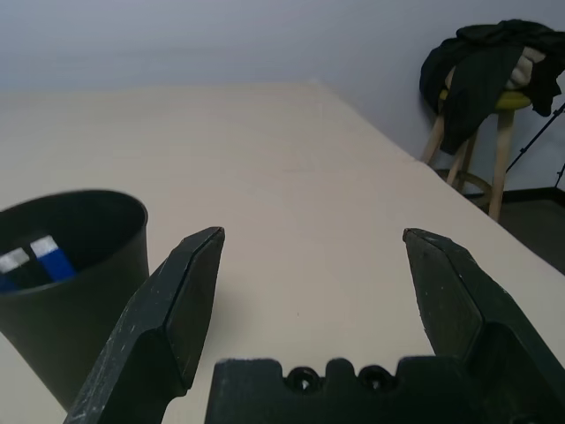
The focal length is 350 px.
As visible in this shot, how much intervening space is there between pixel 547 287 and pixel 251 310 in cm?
24.5

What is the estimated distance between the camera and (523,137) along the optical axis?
1.755 metres

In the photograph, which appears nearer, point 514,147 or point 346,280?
point 346,280

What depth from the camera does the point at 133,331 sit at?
2.91 inches

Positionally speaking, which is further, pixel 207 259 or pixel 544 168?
pixel 544 168

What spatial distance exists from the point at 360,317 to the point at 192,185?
0.265 metres

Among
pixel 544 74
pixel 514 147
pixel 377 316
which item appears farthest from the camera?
pixel 514 147

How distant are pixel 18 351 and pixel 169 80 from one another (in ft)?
4.285

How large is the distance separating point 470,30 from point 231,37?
87.0 cm

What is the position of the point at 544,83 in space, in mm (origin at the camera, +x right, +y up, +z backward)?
(917, 444, -1188)

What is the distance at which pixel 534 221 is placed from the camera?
1.814m

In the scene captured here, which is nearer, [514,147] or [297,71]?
[297,71]

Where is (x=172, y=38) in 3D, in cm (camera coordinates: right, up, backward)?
(-38.1, 61.9, -122.8)

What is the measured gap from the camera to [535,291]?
0.281 m

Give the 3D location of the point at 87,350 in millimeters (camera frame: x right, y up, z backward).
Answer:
(-89, -64, -159)

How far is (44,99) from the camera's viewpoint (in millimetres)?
773

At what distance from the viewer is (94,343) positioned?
16.0 centimetres

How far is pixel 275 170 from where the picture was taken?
475 millimetres

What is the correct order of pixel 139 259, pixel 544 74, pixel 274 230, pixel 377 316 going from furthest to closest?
pixel 544 74
pixel 274 230
pixel 377 316
pixel 139 259

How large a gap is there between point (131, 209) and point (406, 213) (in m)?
0.298

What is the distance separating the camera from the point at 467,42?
1.233m

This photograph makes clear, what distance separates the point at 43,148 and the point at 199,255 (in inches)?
21.90

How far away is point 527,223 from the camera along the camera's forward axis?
5.897ft
